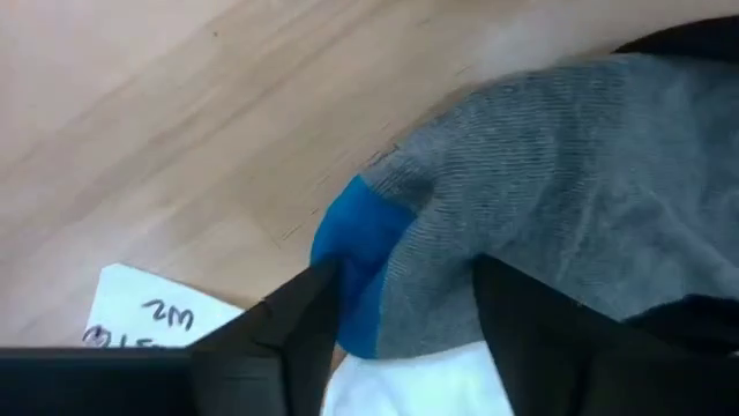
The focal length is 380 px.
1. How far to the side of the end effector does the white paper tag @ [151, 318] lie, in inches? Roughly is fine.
3 in to the left.
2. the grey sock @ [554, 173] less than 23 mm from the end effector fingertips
No.
